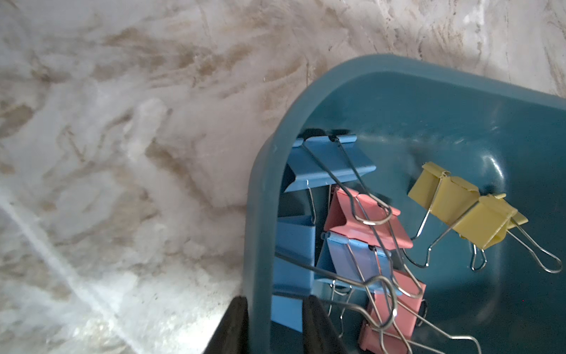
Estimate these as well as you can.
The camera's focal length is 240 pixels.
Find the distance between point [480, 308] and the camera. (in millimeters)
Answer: Point [480, 308] appears at a camera distance of 198 millimeters.
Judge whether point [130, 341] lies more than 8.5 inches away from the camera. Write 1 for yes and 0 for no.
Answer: 0
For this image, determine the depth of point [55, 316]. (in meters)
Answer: The camera sees point [55, 316] at a depth of 0.10 meters.
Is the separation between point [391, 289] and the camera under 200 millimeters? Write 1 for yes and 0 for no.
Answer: 1
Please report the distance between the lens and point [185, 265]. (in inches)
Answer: Looking through the camera, point [185, 265] is about 5 inches away.
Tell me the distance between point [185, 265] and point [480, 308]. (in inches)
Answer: The distance of point [185, 265] from point [480, 308] is about 9 inches.
